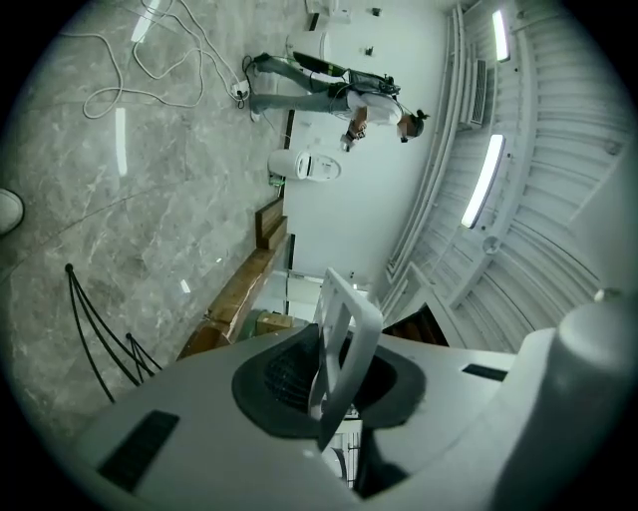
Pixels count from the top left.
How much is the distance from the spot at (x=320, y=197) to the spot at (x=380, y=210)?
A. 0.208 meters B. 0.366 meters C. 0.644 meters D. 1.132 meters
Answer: D
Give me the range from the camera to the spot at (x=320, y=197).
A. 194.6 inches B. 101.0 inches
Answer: B
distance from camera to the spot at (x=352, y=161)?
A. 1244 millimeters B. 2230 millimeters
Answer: B
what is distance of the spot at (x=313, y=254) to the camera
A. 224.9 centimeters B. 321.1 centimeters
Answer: B
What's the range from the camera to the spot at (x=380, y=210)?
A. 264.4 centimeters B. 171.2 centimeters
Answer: A
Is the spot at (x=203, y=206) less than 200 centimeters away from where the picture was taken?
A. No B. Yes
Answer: B
